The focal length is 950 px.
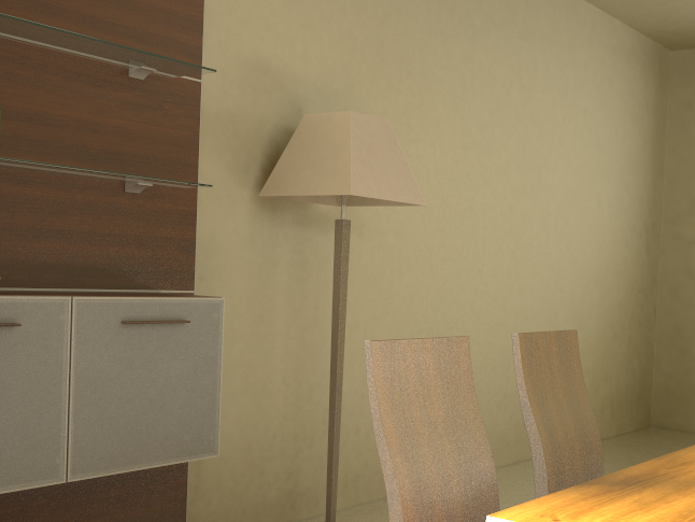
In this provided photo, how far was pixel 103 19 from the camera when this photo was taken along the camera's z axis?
3.43 m

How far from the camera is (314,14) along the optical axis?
4308 mm

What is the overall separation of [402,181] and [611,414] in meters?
3.67

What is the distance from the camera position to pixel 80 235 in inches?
133

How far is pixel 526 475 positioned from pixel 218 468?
7.32 feet

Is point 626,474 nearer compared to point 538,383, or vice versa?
point 626,474

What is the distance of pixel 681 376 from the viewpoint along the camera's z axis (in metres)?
7.28

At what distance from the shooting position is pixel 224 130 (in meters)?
3.92

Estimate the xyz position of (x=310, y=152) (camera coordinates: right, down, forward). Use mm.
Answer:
(-146, -435, 3891)

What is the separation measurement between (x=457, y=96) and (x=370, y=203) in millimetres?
1247

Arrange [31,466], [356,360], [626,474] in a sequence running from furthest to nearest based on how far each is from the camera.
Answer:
1. [356,360]
2. [31,466]
3. [626,474]

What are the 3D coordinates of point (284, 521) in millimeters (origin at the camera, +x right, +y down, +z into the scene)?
(-281, 1162, 4237)

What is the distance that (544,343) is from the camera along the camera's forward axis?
242 cm

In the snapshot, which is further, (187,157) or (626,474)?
(187,157)

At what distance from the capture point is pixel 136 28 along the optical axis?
11.6 feet

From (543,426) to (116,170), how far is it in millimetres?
1899

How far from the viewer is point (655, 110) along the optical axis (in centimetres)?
727

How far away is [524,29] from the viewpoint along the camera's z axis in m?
5.70

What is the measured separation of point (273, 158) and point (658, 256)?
4333 mm

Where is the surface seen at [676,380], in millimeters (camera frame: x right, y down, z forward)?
(2588, 938, 7308)

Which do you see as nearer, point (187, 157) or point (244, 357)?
point (187, 157)

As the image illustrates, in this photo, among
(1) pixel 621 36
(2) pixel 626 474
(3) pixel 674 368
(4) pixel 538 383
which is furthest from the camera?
(3) pixel 674 368

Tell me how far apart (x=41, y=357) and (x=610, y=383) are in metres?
4.88
